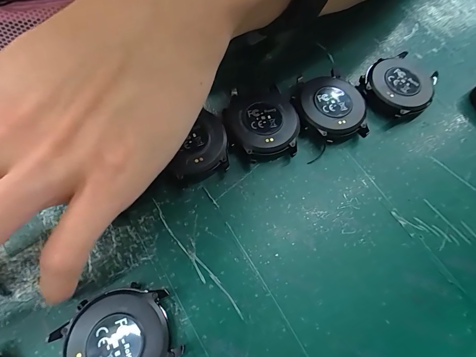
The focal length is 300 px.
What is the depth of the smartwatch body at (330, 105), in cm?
19.1
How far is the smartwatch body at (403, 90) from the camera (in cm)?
20.1
